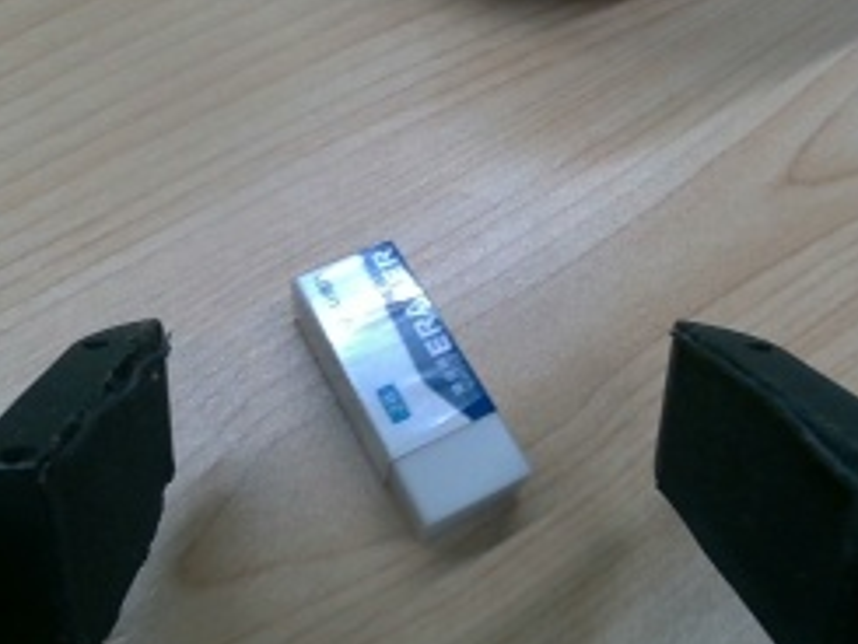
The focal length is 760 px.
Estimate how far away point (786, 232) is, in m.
0.137
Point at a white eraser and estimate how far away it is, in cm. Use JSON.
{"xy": [411, 393], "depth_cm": 10.8}
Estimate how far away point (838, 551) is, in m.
0.066
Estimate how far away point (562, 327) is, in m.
0.127
